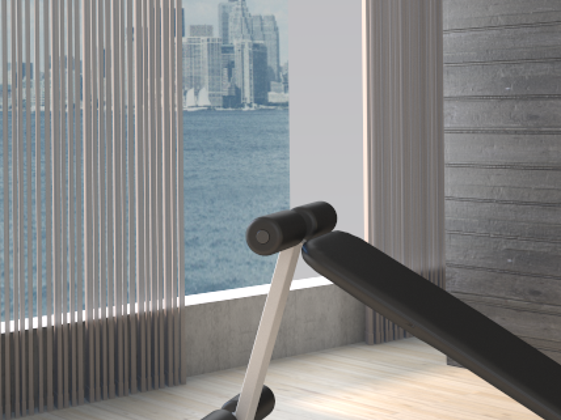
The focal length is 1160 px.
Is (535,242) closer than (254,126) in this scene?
Yes

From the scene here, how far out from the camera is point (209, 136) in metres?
33.6

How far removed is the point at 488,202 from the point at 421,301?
1.84 meters

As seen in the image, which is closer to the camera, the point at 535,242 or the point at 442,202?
the point at 535,242

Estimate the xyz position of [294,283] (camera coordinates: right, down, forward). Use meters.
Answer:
(0.06, 0.30, 4.81)

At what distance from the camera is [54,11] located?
3.77 m

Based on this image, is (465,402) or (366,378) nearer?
(465,402)

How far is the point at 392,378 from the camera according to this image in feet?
13.9

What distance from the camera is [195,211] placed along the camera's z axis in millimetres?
33663

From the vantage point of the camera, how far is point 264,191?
34.0 m

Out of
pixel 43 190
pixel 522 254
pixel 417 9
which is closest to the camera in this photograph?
pixel 522 254

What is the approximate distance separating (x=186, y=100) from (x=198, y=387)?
29.5m

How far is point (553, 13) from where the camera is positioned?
395cm

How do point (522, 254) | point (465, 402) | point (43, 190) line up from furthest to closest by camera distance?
point (43, 190) → point (522, 254) → point (465, 402)

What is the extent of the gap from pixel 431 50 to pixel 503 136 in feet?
3.11

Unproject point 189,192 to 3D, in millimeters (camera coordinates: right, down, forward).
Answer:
(-2610, -505, 33583)

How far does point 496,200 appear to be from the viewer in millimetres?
4213

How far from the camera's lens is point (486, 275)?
14.0 ft

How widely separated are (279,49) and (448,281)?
29755 mm

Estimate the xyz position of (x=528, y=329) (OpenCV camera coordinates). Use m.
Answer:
(0.88, 0.42, 4.14)

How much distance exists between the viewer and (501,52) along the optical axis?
4136mm

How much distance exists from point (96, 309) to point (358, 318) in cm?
133

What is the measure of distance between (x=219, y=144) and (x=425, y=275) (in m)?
28.8
